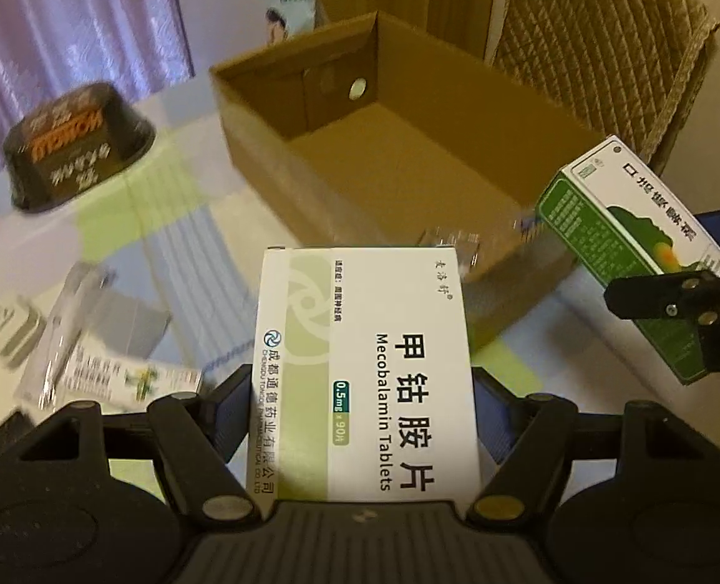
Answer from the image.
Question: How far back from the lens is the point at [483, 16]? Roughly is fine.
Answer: It's about 35 inches away.

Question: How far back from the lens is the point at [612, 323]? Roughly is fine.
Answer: It's about 15 inches away.

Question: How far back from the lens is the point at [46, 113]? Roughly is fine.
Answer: It's about 17 inches away.

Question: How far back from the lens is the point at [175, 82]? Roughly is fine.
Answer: It's about 54 inches away.

